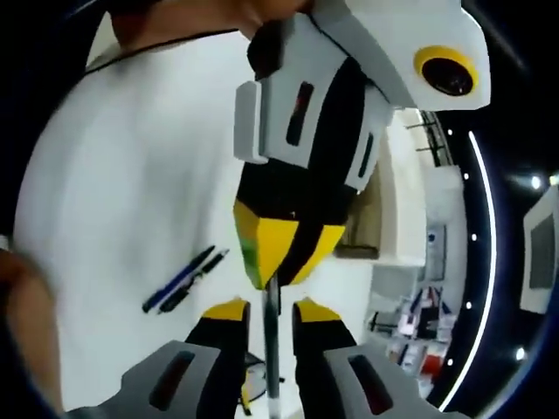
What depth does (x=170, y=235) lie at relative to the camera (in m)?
0.218

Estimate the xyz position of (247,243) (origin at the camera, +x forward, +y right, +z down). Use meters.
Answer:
(0.080, -0.012, 0.012)

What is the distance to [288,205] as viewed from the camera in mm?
73

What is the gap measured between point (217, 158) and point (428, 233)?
5.178m

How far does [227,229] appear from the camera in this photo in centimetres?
28.2

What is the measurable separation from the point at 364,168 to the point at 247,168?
2.51 inches

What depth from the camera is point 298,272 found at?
9.9 cm

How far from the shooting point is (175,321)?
0.205 metres

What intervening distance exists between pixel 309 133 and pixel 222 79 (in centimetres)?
33.5

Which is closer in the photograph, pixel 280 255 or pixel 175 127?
pixel 280 255

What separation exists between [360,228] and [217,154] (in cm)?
23.3

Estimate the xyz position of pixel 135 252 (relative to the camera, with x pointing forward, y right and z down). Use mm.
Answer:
(181, -173, 46)

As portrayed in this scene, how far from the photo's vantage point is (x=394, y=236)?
16.0 centimetres

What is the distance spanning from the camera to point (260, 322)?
315 millimetres

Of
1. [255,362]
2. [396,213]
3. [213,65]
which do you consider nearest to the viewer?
[396,213]

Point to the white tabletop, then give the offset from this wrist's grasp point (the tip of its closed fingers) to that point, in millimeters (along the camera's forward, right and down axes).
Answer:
(132, 175), offset (53, -192, -108)

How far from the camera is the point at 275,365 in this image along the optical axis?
0.096 metres

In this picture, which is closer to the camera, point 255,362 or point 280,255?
point 280,255
